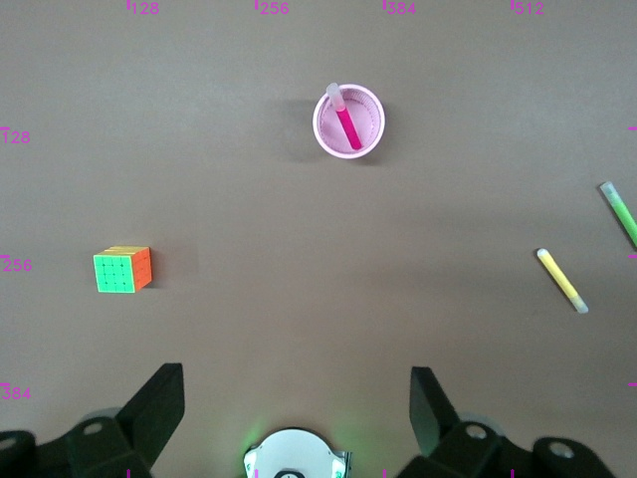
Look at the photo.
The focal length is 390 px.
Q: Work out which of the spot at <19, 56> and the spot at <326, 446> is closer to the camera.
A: the spot at <19, 56>
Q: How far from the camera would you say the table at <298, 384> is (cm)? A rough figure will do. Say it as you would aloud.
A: sixty-nine centimetres
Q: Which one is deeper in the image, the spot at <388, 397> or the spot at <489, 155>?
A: the spot at <388, 397>
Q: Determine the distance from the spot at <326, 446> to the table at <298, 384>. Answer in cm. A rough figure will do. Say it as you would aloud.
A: thirteen centimetres
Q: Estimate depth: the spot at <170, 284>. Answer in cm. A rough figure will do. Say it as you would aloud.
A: sixty-five centimetres
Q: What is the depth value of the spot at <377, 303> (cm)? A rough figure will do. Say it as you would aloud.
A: sixty-four centimetres
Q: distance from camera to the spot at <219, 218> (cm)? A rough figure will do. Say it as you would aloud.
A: sixty-two centimetres
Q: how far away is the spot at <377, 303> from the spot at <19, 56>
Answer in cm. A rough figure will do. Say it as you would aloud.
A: sixty-seven centimetres
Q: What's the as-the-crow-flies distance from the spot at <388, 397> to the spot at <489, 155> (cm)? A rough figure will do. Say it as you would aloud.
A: forty-four centimetres
